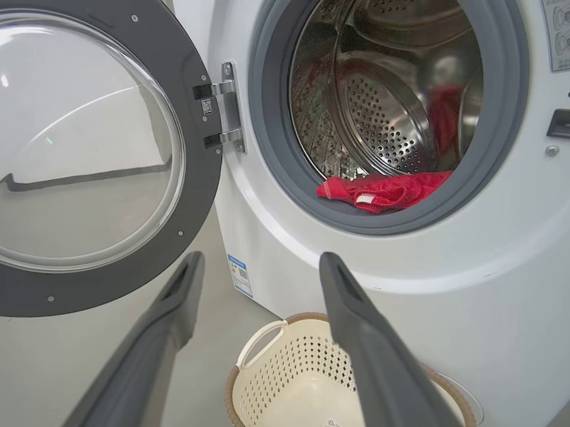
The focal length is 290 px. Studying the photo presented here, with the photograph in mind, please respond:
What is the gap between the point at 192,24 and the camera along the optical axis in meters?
0.461

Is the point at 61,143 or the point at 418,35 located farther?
the point at 418,35

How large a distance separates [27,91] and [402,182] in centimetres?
49.1

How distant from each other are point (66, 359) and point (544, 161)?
0.892 m

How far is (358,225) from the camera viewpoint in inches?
17.09

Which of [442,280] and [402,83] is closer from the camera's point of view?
[442,280]

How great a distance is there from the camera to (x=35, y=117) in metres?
0.319

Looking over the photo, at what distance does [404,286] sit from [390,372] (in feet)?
1.239

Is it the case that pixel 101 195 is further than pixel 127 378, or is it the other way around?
pixel 101 195

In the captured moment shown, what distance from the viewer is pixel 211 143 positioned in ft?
1.625

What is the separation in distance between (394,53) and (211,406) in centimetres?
81.5

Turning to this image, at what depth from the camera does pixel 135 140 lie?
405 millimetres

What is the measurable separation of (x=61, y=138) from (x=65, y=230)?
0.125m

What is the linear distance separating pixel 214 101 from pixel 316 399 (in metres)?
0.558

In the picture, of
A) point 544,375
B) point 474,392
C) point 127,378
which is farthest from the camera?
point 474,392

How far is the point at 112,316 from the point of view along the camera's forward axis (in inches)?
27.99

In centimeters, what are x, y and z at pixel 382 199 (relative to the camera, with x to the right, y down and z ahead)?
(13.7, -1.9, 43.5)

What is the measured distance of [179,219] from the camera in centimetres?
48.3

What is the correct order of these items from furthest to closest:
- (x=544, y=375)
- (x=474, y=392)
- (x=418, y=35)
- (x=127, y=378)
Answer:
(x=418, y=35) > (x=474, y=392) > (x=544, y=375) > (x=127, y=378)

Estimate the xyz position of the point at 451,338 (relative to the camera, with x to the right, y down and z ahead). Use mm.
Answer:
(215, 162, 384)

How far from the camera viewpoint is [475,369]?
14.94 inches

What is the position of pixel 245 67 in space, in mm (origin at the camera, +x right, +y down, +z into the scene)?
(-61, -222, 455)

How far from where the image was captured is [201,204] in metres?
0.506
